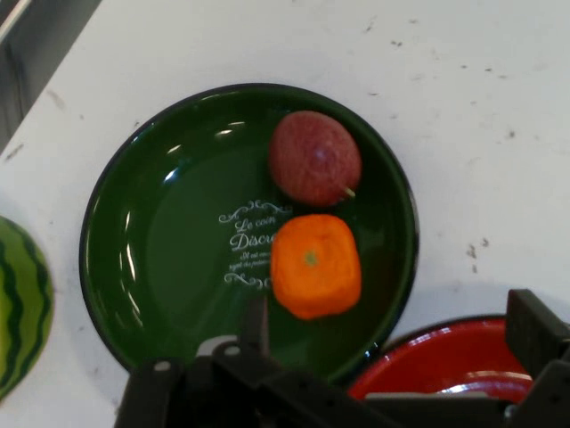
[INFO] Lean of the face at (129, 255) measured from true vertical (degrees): 61
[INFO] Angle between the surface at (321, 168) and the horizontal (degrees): 32
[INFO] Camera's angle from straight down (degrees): 22
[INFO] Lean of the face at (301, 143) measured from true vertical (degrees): 80
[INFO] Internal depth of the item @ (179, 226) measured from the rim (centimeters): 3.0
